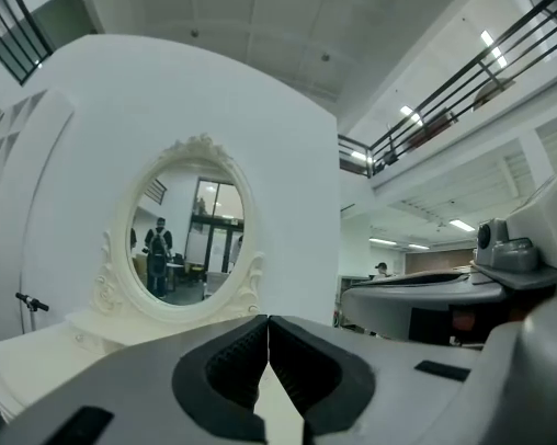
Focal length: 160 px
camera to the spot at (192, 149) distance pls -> 57.9 centimetres.
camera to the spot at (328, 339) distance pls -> 6.8 centimetres.
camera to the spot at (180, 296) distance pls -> 50.7 centimetres.
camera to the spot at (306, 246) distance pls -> 67.0 centimetres.
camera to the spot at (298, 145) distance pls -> 76.6 centimetres.
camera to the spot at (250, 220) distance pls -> 58.3 centimetres.
